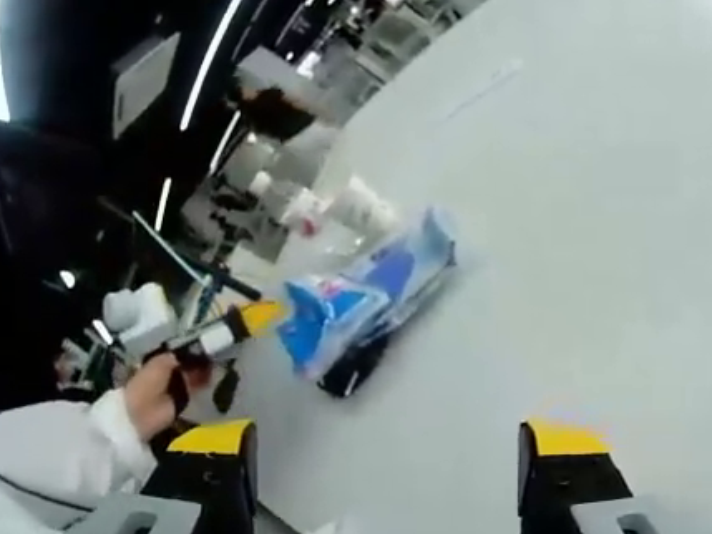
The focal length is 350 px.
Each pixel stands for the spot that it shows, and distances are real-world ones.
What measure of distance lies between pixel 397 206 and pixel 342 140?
749 mm

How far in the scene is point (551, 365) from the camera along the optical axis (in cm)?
17.5

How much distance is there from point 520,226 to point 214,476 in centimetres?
26.3

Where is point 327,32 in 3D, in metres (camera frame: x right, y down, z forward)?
(-0.340, -2.487, 3.122)

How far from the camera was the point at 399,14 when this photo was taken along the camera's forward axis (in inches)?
87.38

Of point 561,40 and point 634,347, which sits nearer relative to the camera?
point 634,347

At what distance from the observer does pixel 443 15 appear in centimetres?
231.3

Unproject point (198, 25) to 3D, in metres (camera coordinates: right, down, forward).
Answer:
(-1.952, -2.884, 3.175)

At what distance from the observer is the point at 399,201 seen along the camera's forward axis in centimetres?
47.6

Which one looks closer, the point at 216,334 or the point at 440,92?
the point at 216,334

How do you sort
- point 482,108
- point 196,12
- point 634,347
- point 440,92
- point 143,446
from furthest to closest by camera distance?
point 196,12
point 440,92
point 482,108
point 143,446
point 634,347

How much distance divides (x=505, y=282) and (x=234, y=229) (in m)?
5.097

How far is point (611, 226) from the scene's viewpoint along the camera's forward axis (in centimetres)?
18.1

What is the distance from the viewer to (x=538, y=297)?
209mm

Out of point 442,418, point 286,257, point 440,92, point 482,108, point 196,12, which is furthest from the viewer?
point 196,12

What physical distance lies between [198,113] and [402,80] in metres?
4.676

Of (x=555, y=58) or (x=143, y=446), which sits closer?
(x=143, y=446)

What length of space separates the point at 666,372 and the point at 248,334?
1.137ft

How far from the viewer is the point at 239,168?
4.772 metres

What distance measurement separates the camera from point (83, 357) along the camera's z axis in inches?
139.89

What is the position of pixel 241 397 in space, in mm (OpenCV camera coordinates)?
(-227, 253, 629)

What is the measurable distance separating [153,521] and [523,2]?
83.7 centimetres

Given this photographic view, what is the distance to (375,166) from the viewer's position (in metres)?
0.654
